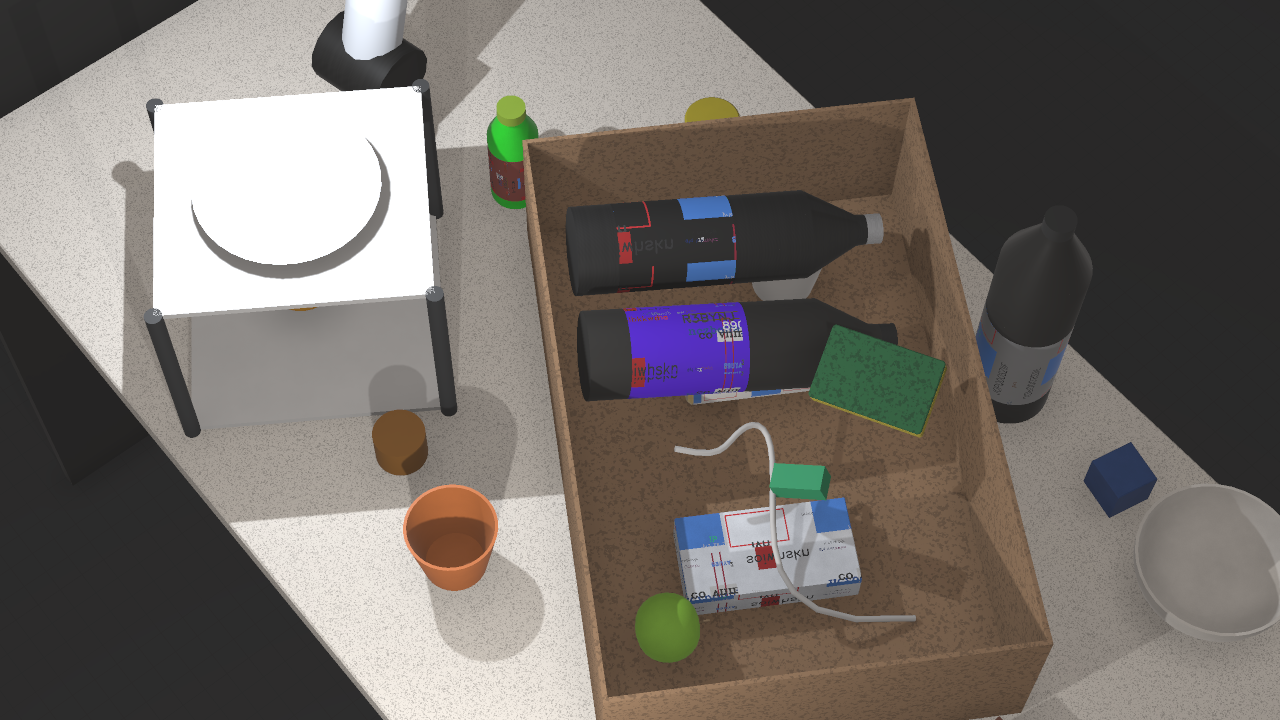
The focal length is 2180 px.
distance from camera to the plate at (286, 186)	2.07 metres.
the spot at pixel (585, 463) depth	2.19 metres.
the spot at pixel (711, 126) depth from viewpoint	2.20 metres.
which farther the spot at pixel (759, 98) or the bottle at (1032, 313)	The spot at pixel (759, 98).
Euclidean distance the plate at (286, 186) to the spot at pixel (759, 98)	0.59 metres.
